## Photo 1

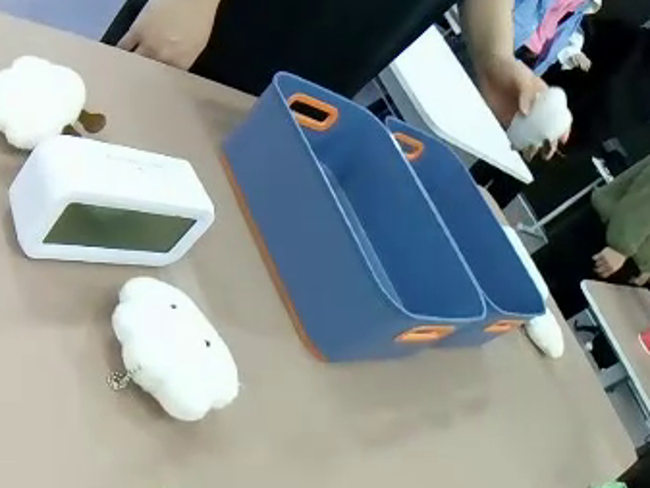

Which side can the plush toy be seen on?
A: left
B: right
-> A
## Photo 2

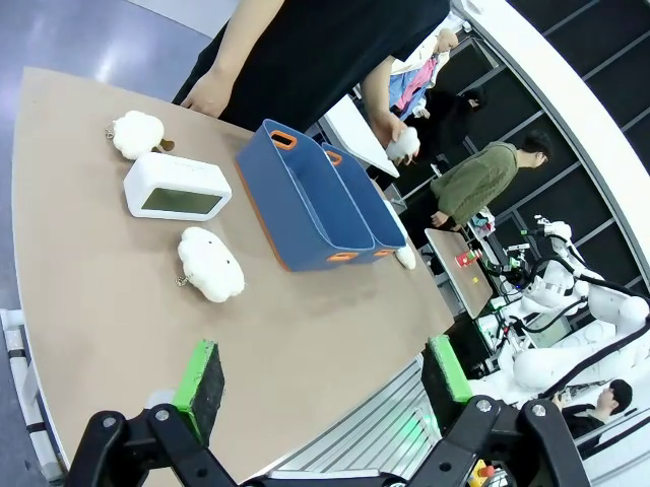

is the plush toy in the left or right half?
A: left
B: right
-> A
